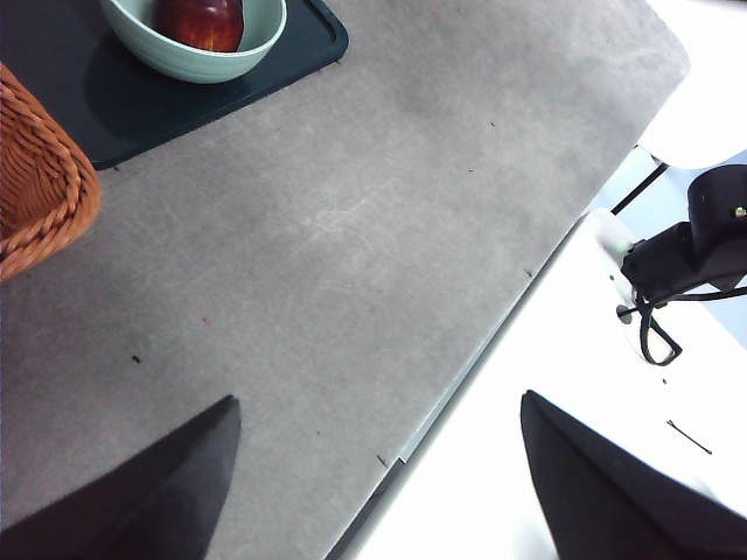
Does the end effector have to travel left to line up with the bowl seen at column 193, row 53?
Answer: yes
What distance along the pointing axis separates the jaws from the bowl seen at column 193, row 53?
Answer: 25.3 centimetres
